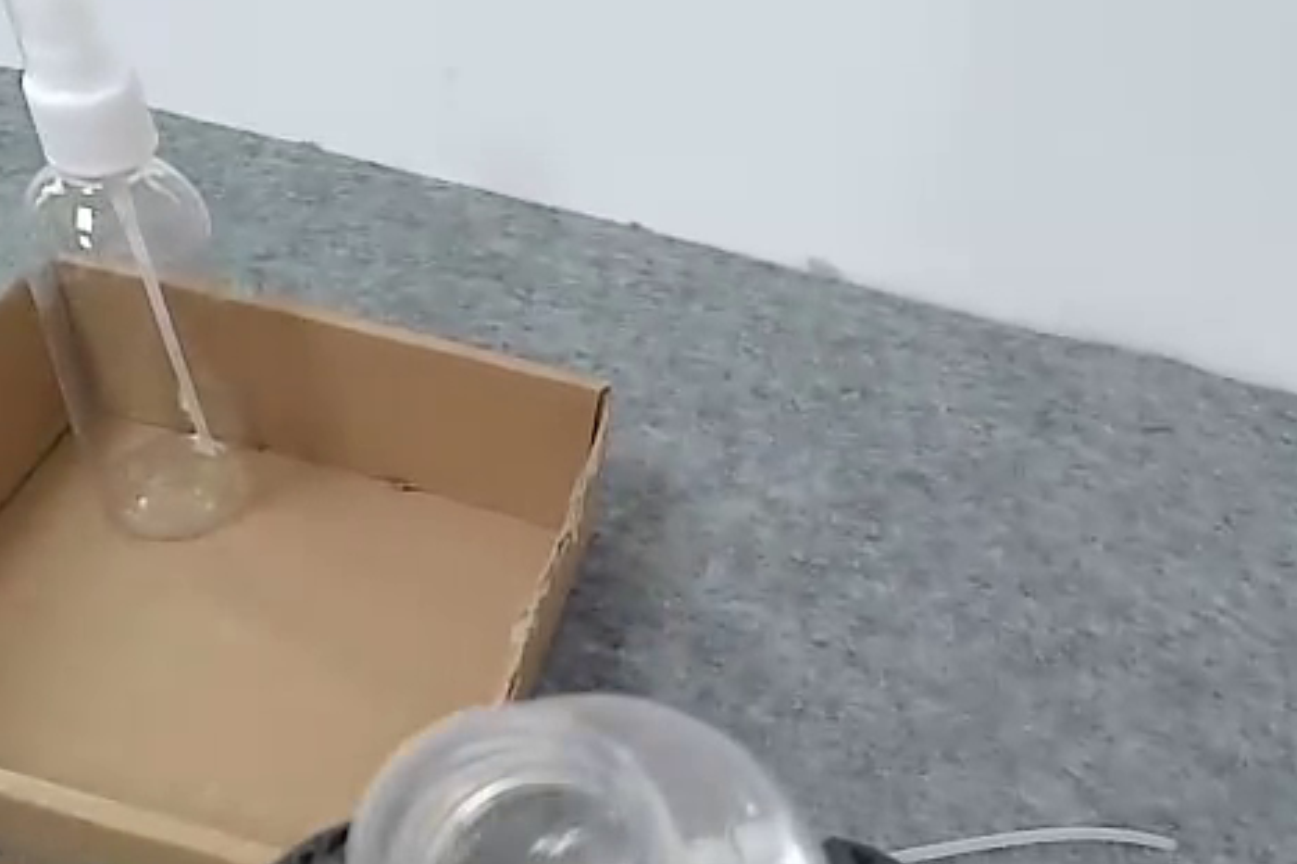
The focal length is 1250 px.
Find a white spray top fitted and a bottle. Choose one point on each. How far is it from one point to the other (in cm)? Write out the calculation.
White spray top fitted: pixel (87, 98), depth ≈ 25.5 cm
Bottle: pixel (118, 218), depth ≈ 27.7 cm
Gap in the image plane ≈ 1.8 cm
Depth gap = 27.7 − 25.5 = 2.2 cm
Total distance = √(gap in the image plane² + depth gap²) = √(1.8² + 2.2²) = 2.8 cm
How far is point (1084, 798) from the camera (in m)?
0.295
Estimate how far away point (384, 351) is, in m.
0.314
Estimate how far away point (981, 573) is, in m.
0.336
